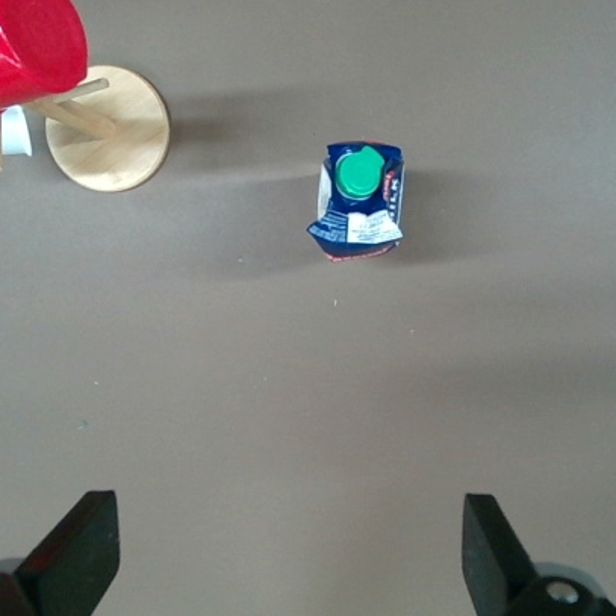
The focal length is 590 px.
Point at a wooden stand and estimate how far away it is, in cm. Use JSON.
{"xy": [112, 164], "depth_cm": 59.5}
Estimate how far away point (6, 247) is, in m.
0.618
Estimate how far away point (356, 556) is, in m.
0.654
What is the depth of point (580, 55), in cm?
57.8
